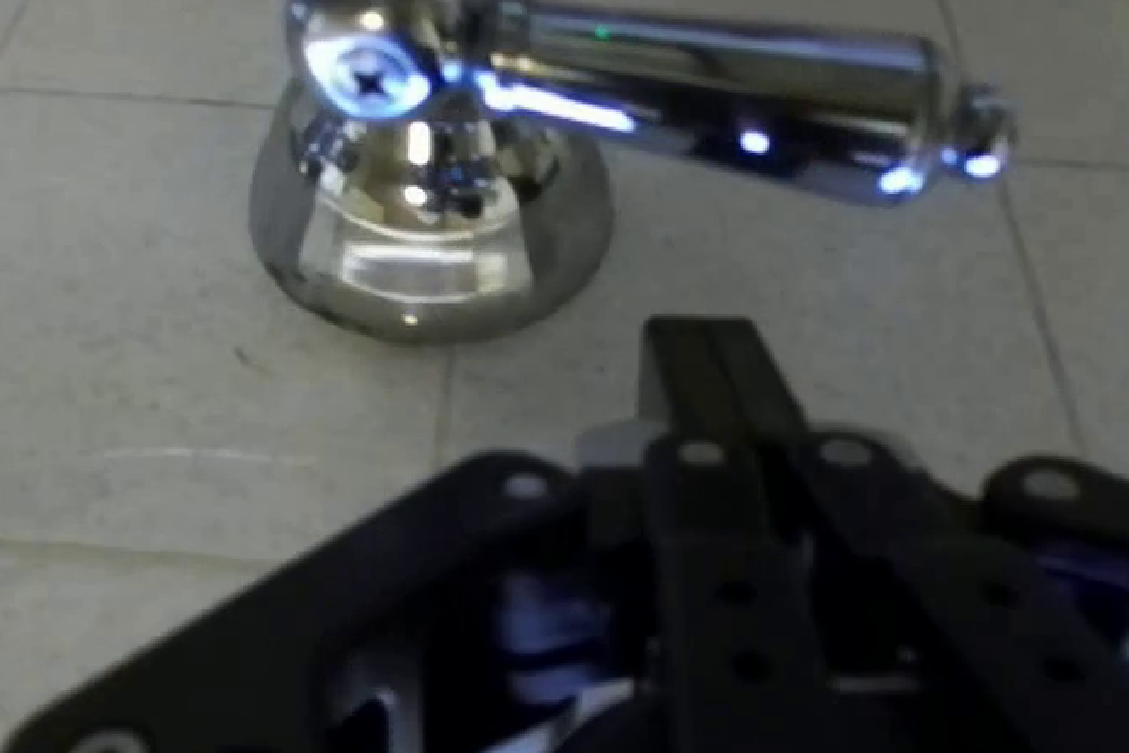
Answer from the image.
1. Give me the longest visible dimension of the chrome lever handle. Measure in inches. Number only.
2.4
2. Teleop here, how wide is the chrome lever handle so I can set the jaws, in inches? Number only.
0.6
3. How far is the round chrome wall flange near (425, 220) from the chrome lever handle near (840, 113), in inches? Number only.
4.0
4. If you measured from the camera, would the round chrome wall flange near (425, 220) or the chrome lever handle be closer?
chrome lever handle
